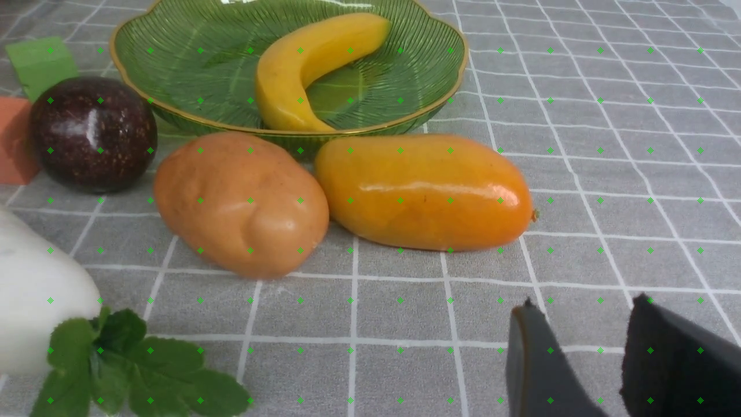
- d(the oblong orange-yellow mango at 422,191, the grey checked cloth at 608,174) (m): 0.163
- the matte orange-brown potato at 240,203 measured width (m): 0.085
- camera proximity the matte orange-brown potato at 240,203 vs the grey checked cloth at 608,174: matte orange-brown potato
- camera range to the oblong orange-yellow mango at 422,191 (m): 0.263
